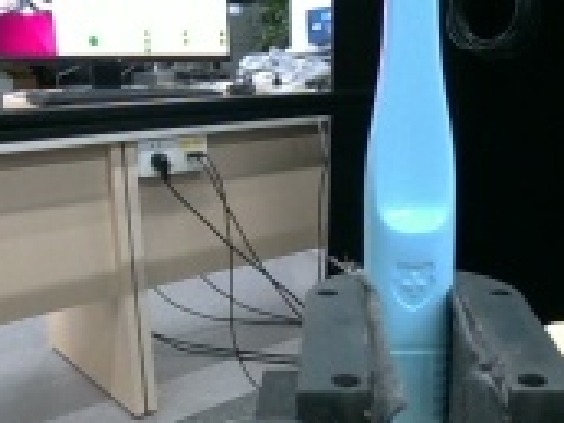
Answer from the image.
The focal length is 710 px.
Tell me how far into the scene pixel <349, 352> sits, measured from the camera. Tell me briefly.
Pixel <349, 352> is at a depth of 0.08 m.
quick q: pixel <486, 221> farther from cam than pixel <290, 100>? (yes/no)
yes
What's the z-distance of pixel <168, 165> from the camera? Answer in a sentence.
The distance from the camera to pixel <168, 165> comes out to 1.51 m.
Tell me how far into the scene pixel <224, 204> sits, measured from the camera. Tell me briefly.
The distance from the camera to pixel <224, 204> is 1.60 m.
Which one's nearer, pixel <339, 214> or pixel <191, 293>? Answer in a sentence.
Comparing pixel <339, 214> with pixel <191, 293>, the nearer to the camera is pixel <339, 214>.
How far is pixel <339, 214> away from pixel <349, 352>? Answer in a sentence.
The real-world distance between pixel <339, 214> and pixel <349, 352> is approximately 1.33 m.
